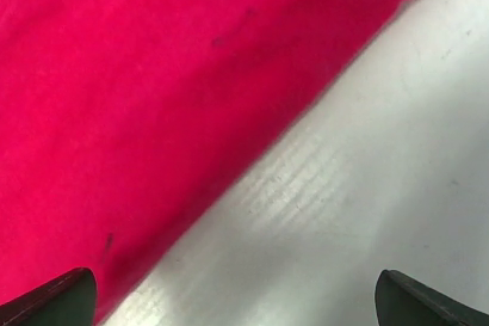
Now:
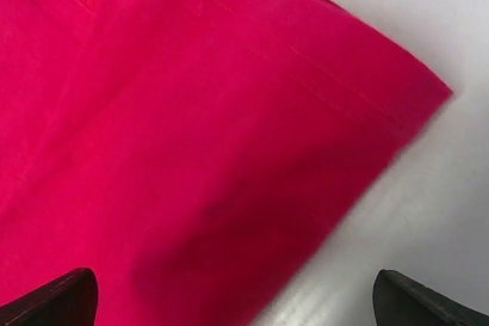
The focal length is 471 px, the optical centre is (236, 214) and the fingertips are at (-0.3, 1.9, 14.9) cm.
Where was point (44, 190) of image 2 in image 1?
[26, 37]
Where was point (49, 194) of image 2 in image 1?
[31, 40]
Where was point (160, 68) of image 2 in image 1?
out of view
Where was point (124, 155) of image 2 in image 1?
[120, 1]
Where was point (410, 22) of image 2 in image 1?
out of view
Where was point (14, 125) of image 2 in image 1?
out of view
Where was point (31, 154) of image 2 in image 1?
out of view
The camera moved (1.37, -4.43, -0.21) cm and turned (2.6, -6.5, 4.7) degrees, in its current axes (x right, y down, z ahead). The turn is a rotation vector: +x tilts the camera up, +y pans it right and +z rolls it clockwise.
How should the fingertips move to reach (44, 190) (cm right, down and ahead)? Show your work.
In image 1: (26, 37)
Lens distortion: small
With the camera's turn undone = (26, 37) rotated by (-2.6, 6.5, -4.7) degrees = (78, 83)
Disparity in y = 83 − 190 = -107 px
Pixels from centre = 83 − 214 = -131 px
Depth = (focal length × move down − pixels from centre × move ahead) / disparity = (471 × (-4.43) − (-131) × (-0.21)) / (-107) = (-2086.53 − 27.51) / (-107) = -2114.04 / (-107) = 19.8 cm
Right of the camera = (x − centre x) × depth / focal length = (44 − 236) × 19.8 / 471 = -8.1 cm
Down from the camera = (y − centre y) × depth / focal length = (190 − 214) × 19.8 / 471 = -1.0 cm
Offset = (right, down, depth) − fingertips = (-8.1, -1.0, 19.8) − (-0.3, 1.9, 14.9) = (-7.8, -2.9, 4.9) cm
If I closed now, would that point be between the fingertips? no
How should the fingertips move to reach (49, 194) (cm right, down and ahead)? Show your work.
In image 1: (31, 40)
Lens distortion: small
With the camera's turn undone = (31, 40) rotated by (-2.6, 6.5, -4.7) degrees = (82, 85)
Disparity in y = 85 − 194 = -109 px
Pixels from centre = 85 − 214 = -129 px
Depth = (focal length × move down − pixels from centre × move ahead) / disparity = (471 × (-4.43) − (-129) × (-0.21)) / (-109) = (-2086.53 − 27.09) / (-109) = -2113.62 / (-109) = 19.4 cm
Right of the camera = (x − centre x) × depth / focal length = (49 − 236) × 19.4 / 471 = -7.7 cm
Down from the camera = (y − centre y) × depth / focal length = (194 − 214) × 19.4 / 471 = -0.8 cm
Offset = (right, down, depth) − fingertips = (-7.7, -0.8, 19.4) − (-0.3, 1.9, 14.9) = (-7.4, -2.7, 4.5) cm
If I closed now, would that point be between the fingertips? no
